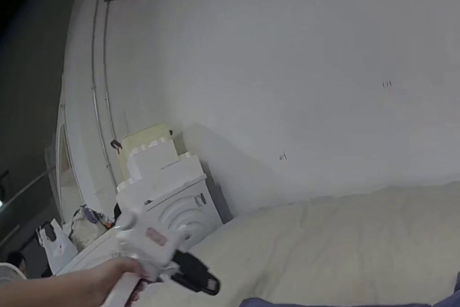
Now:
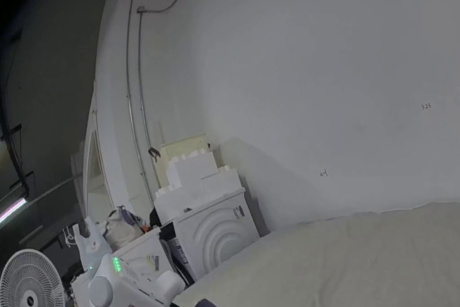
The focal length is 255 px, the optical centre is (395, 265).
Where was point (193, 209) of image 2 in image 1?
[153, 201]
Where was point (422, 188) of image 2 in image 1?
[382, 170]
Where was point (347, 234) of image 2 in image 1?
[300, 223]
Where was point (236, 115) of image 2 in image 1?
[197, 100]
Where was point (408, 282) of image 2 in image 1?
[345, 282]
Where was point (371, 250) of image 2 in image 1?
[319, 242]
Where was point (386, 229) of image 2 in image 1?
[339, 217]
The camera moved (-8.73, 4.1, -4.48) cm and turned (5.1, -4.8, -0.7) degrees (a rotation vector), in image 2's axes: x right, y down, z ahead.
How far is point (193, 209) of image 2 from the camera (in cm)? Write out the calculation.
Same point in image 1: (153, 201)
Lens distortion: too large to triangulate
Estimated depth: about 110.1 cm
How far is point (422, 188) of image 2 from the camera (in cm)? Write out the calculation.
Same point in image 1: (382, 170)
Lens distortion: small
Without the rotation = (382, 170) rotated by (-5.1, 4.8, 0.7) degrees = (404, 195)
Disparity in x = 404 - 422 = -18 px
Pixels from centre = 404 - 395 = 9 px
Depth = (focal length * move right - pixels from centre * move ahead) / disparity = (255 * (-8.73) - 9 * (-4.48)) / (-18) = (-2226.15 - (-40.32)) / (-18) = -2185.83 / (-18) = 121.4 cm
